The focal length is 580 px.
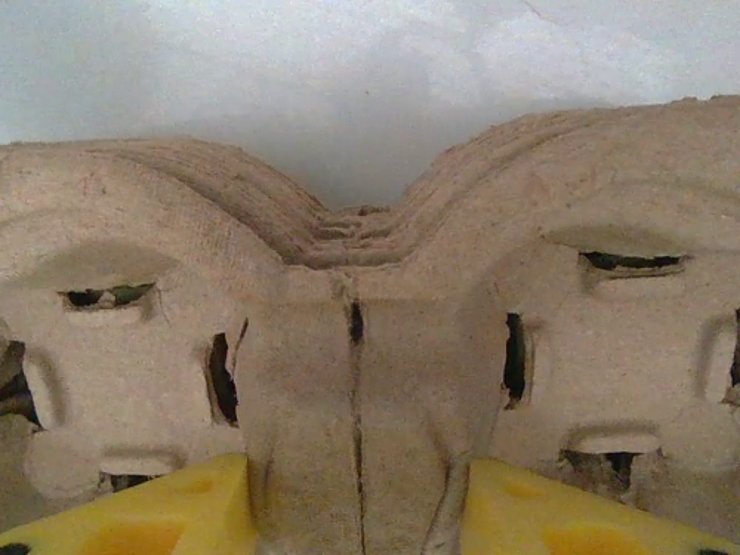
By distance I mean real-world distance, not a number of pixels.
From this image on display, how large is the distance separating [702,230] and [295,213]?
0.06m

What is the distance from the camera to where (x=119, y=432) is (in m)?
0.13

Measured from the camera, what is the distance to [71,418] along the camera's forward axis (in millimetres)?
130

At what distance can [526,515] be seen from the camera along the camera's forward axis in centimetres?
7.2

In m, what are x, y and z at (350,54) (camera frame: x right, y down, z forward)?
(-0.005, -0.057, 0.147)

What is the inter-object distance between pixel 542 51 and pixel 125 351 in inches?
4.86

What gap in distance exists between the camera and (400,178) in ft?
0.52

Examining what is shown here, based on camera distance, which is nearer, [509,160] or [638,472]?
[509,160]

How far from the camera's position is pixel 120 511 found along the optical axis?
0.07 m

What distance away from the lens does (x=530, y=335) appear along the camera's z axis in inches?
4.72

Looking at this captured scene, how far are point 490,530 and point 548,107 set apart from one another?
0.11 meters

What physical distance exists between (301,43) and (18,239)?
3.67 inches

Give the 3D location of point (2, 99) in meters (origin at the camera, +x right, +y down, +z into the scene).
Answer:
(-0.098, -0.047, 0.151)

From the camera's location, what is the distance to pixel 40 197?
7.4cm

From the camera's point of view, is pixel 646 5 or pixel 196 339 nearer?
pixel 196 339

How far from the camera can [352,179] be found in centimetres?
15.7

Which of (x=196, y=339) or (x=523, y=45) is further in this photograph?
(x=523, y=45)

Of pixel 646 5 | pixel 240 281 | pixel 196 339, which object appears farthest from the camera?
pixel 646 5

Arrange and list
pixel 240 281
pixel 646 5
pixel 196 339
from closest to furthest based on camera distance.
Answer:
pixel 240 281 < pixel 196 339 < pixel 646 5

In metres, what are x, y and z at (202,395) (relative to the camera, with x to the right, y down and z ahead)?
(-0.037, 0.026, 0.126)

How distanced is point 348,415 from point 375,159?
8.9cm

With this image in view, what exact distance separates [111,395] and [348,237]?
2.96 inches

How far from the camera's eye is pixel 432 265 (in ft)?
0.25
